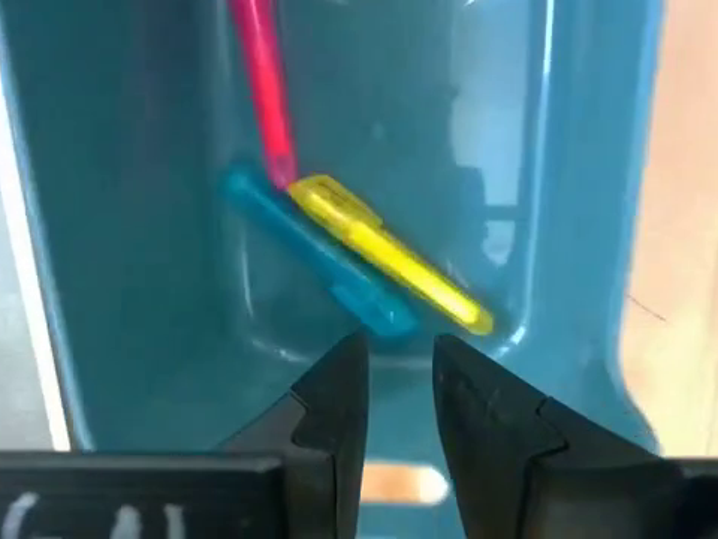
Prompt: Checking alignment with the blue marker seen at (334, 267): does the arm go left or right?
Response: left

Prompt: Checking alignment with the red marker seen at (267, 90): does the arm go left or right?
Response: left

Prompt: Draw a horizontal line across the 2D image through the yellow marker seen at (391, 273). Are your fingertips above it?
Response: no

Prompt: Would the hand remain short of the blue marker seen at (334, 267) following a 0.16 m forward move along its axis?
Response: no

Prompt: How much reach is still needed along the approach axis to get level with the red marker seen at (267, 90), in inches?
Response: 3.0 in

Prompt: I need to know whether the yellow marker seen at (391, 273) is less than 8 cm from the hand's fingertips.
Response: yes

